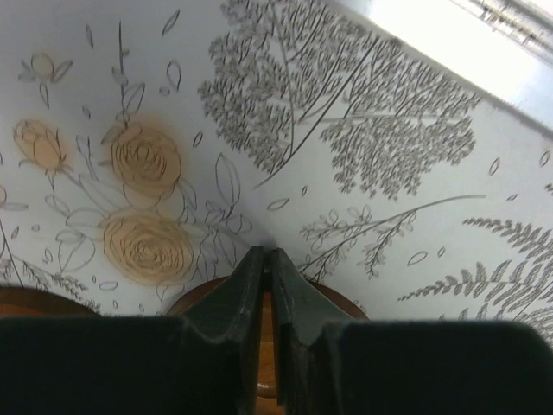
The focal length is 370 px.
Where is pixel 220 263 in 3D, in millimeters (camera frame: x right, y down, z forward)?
(-23, 23, 155)

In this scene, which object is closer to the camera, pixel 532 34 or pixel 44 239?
pixel 532 34

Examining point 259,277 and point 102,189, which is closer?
point 259,277

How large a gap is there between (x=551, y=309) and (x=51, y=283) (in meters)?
0.219

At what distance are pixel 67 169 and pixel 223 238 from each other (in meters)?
0.064

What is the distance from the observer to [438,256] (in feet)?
0.480

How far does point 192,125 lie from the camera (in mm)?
127

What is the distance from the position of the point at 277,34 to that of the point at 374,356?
0.102 m

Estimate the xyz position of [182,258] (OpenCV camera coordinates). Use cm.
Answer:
(-3.9, 2.2, 15.6)

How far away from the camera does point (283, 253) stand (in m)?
0.133

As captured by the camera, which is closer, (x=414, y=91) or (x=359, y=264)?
(x=414, y=91)

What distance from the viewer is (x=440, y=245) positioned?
0.144 metres

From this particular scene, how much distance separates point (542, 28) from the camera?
122mm

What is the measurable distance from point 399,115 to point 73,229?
13.3 cm

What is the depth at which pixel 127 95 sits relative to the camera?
12.3 centimetres

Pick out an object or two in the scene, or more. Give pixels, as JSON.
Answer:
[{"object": "brown disc", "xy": [340, 300]}]

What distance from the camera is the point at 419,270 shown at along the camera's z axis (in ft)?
0.492

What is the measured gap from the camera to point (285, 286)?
0.331 ft
